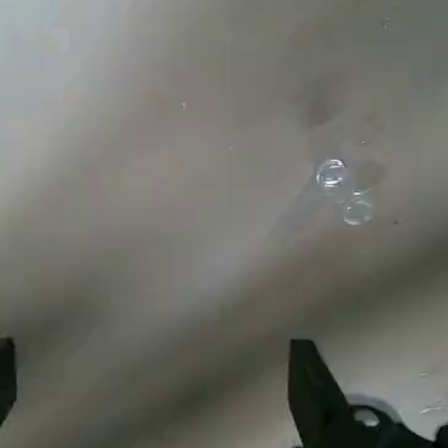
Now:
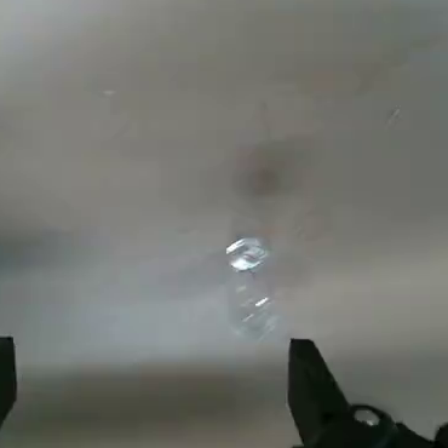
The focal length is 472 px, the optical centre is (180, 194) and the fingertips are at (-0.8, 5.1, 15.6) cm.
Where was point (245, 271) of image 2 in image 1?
[335, 186]
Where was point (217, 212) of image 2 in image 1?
[293, 154]
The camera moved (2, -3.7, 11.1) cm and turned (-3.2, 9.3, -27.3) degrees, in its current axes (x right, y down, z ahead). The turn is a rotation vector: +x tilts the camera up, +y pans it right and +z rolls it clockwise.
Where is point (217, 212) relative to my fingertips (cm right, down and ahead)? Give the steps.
Match in image 1: (293, 154)
Lens distortion: small
With the camera's turn undone = (293, 154) rotated by (3.2, -9.3, 27.3) degrees = (229, 167)
Parallax in y = 167 - 212 = -45 px
Pixels from centre = 167 - 194 = -27 px
Depth = (focal length * move down - pixels from centre * move ahead) / parallax = (472 * (-3.7) - (-27) * 11.1) / (-45) = (-1746.4 - (-299.7)) / (-45) = -1446.7 / (-45) = 32.1 cm
Right of the camera = (x - centre x) * depth / focal length = (217 - 180) * 32.1 / 472 = 2.5 cm
Down from the camera = (y - centre y) * depth / focal length = (212 - 194) * 32.1 / 472 = 1.2 cm
Offset = (right, down, depth) - fingertips = (2.5, 1.2, 32.1) - (-0.8, 5.1, 15.6) = (3.3, -3.9, 16.5) cm
Between the fingers? no
